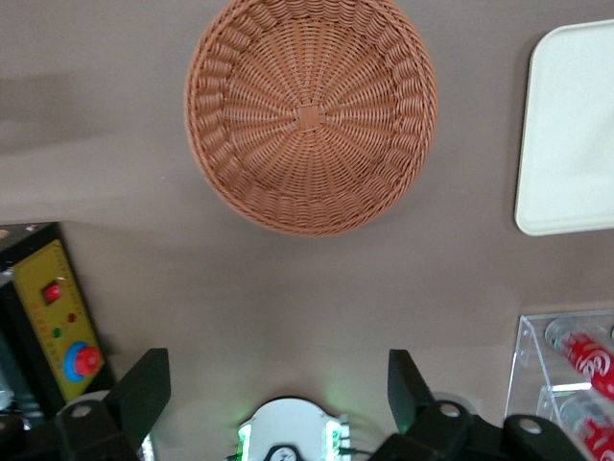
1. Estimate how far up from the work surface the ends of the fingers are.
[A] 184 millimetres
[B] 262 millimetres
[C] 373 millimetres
C
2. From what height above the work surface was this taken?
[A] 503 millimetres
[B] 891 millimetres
A
